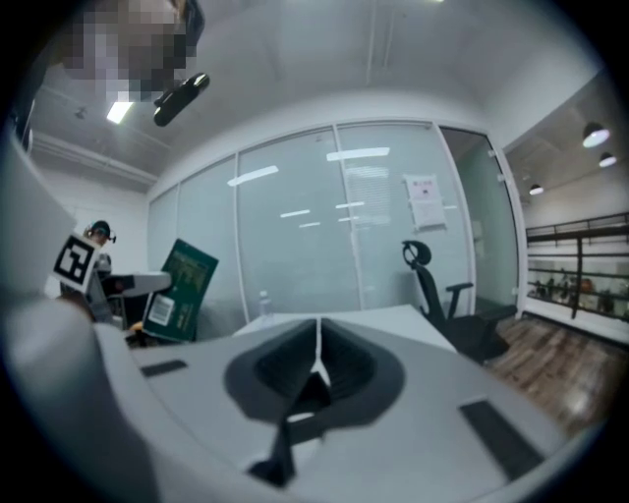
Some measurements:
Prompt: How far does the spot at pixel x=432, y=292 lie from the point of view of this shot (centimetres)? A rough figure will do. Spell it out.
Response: Sixty-one centimetres

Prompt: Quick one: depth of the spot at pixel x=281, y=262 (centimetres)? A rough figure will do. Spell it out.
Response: One hundred twenty-seven centimetres

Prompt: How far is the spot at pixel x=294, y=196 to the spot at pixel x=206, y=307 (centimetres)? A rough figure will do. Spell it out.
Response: One hundred sixty-one centimetres

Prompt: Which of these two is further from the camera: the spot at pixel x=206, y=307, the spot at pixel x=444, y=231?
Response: The spot at pixel x=206, y=307

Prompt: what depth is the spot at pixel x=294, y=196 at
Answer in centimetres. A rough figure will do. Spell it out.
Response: One hundred twenty-seven centimetres

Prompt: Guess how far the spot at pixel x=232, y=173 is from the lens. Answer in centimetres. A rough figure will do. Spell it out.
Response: One hundred forty-two centimetres

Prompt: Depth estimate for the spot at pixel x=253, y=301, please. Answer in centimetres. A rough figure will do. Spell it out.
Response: One hundred thirty-one centimetres

